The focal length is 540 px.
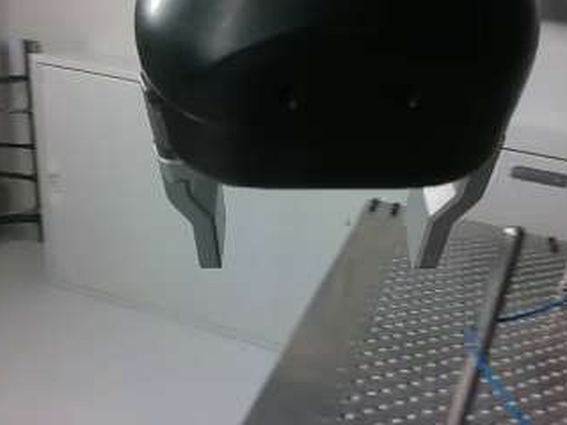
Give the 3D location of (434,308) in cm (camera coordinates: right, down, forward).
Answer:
(14.8, 9.4, 52.9)

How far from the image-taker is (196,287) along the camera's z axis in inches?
60.75

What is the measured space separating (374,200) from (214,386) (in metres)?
0.778

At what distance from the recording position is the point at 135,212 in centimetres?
152.1

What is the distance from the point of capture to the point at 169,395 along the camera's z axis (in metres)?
1.304

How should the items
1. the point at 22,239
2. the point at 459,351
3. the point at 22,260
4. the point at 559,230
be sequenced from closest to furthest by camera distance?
the point at 459,351 < the point at 559,230 < the point at 22,260 < the point at 22,239

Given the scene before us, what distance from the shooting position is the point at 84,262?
5.378 ft

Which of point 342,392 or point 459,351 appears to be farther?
point 459,351

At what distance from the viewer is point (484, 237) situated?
2.389 feet

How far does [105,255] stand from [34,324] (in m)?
0.270

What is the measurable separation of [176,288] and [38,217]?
68.8 centimetres

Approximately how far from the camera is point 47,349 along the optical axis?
4.628 ft

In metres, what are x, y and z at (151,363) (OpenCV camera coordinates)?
(-0.346, 0.398, 1.410)

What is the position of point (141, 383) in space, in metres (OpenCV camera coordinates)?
(-0.354, 0.425, 1.332)

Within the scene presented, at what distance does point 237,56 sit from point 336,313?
0.439 metres

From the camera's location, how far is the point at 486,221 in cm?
122.3

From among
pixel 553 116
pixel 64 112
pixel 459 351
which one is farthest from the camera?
pixel 64 112

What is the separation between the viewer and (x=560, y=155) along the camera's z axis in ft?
3.725

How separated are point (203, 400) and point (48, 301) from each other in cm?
63.0

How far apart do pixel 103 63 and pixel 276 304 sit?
80.1 cm

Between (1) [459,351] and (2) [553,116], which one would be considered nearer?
(1) [459,351]

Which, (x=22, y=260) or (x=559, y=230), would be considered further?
(x=22, y=260)

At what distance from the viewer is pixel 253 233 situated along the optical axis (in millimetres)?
1428
